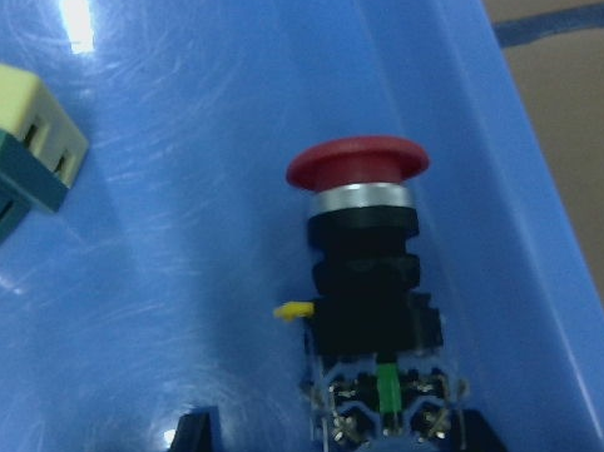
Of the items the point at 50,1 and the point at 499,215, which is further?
the point at 50,1

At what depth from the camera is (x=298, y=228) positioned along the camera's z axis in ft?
0.573

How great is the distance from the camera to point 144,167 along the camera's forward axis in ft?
0.574

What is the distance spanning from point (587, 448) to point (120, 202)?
140mm

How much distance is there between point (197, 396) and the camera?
0.521 ft

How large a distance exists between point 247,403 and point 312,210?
0.185ft

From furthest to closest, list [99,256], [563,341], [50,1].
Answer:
[50,1], [99,256], [563,341]

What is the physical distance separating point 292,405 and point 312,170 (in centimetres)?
6.5

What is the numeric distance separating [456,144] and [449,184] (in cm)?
1.2

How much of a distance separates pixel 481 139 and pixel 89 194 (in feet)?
0.370

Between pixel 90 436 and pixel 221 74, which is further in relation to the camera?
pixel 221 74

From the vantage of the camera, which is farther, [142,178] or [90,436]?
[142,178]

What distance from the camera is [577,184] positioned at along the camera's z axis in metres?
0.190

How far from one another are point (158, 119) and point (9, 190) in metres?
0.051

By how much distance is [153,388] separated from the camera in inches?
6.23

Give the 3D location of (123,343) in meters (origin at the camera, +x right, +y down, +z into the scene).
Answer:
(-0.050, 0.033, 0.160)

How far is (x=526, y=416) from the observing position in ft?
0.513

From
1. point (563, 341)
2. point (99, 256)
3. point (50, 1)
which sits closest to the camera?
point (563, 341)

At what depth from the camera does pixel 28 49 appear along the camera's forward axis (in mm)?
181

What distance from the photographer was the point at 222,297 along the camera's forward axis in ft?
0.547

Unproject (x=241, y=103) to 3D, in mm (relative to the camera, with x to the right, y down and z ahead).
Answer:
(-19, -39, 184)

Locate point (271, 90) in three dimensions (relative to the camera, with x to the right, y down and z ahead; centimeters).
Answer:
(-1.0, -4.3, 18.6)

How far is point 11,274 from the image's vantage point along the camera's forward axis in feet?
0.532
